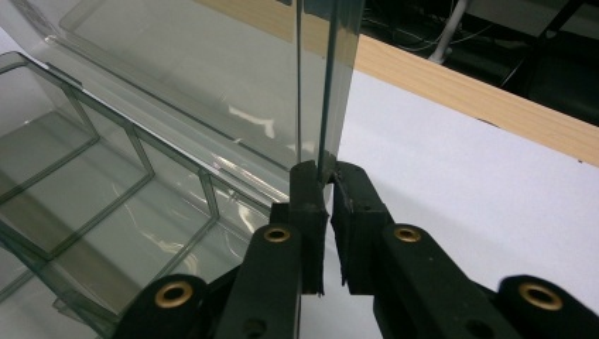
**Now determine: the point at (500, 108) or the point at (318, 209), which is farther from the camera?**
the point at (500, 108)

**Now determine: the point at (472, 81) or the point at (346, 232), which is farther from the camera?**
the point at (472, 81)

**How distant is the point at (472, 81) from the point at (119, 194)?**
32.1 cm

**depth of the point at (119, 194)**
16.7 cm

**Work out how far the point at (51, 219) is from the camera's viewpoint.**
15.5 cm

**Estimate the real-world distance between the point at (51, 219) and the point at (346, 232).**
15.7 cm

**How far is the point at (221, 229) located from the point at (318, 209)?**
9.4 cm

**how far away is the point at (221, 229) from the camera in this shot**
15.7 cm

